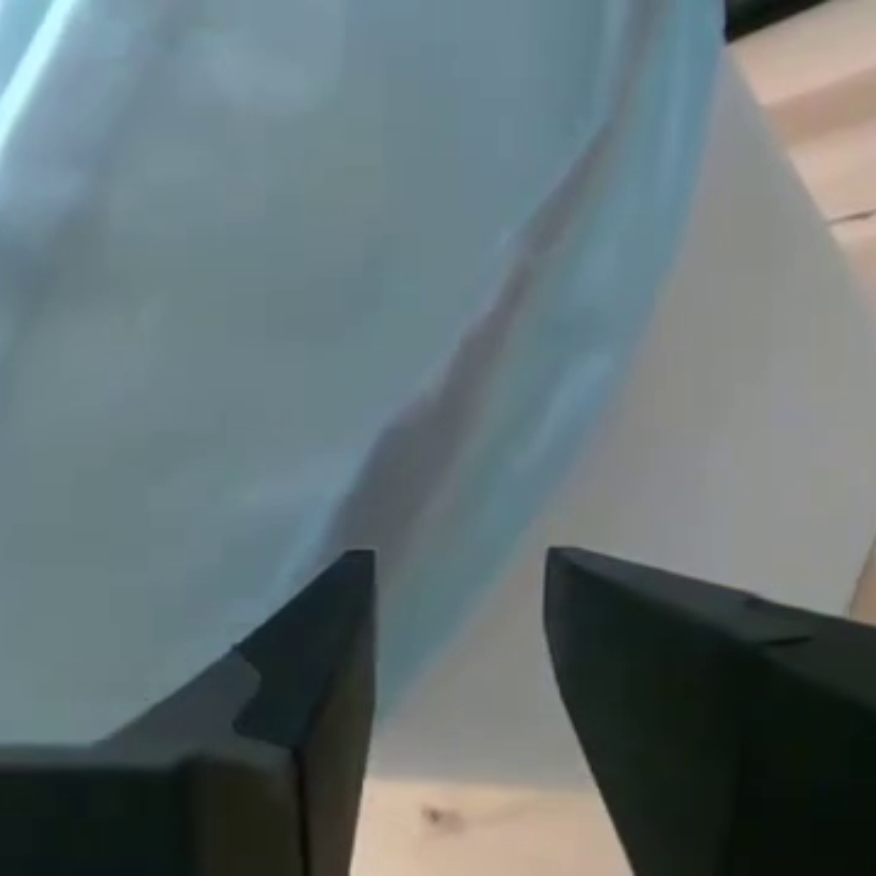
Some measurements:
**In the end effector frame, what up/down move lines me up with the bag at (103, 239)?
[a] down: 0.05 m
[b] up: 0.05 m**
b

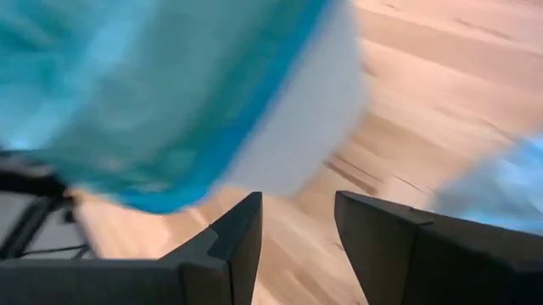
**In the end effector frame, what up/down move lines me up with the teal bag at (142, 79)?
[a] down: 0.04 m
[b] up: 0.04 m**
b

